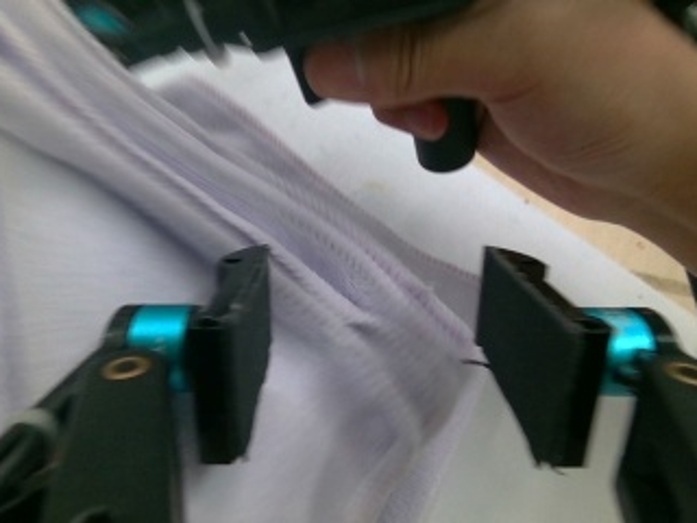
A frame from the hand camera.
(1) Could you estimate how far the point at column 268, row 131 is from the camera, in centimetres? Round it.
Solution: roughly 24 cm
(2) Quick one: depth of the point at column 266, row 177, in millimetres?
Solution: roughly 215 mm
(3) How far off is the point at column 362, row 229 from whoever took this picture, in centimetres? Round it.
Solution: roughly 21 cm
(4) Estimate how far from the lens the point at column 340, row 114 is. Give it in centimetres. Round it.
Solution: roughly 28 cm
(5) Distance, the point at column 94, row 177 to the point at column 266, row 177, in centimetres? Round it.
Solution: roughly 7 cm
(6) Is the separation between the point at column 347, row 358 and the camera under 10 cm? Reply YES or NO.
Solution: NO
